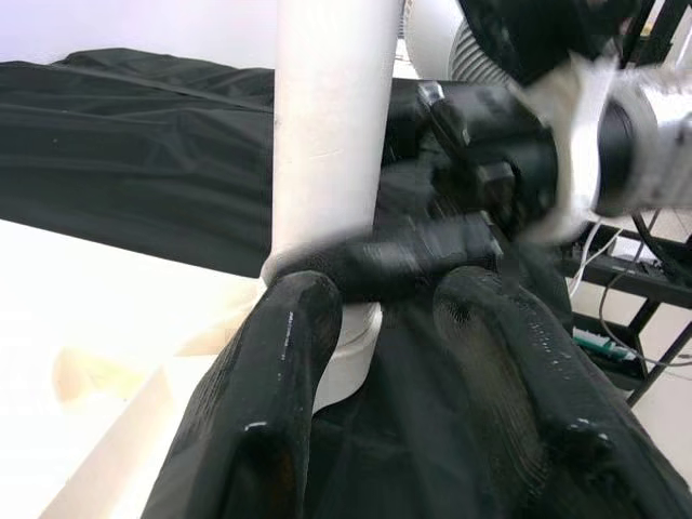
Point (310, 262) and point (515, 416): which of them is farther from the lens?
point (310, 262)
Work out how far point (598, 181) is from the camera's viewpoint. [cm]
15.1 cm
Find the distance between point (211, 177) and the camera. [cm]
34.5 cm
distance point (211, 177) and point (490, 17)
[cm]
26.9 cm
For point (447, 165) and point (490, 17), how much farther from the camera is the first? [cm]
4.0 cm
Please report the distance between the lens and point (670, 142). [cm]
16.1 cm
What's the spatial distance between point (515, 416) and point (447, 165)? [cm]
11.4 cm
